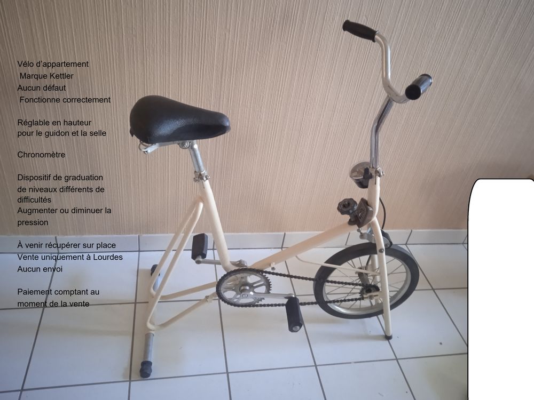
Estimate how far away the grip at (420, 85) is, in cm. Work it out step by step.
Opposite edges: (430, 75), (407, 98)
Real size ≈ 6.6 cm
Size in pixels = sqrt((430 - 407)^2 + (98 - 75)^2) = 33 px
Focal length ≈ 430 px
Distance = focal length * real size / size in pixels = 430 * 6.6 / 33 = 86.0 cm
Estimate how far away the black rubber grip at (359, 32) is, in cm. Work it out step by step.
Opposite edges: (342, 24), (375, 36)
Real size ≈ 9.2 cm
Size in pixels = sqrt((375 - 342)^2 + (36 - 24)^2) = 35 px
Distance = focal length * real size / size in pixels = 430 * 9.2 / 35 = 113.0 cm
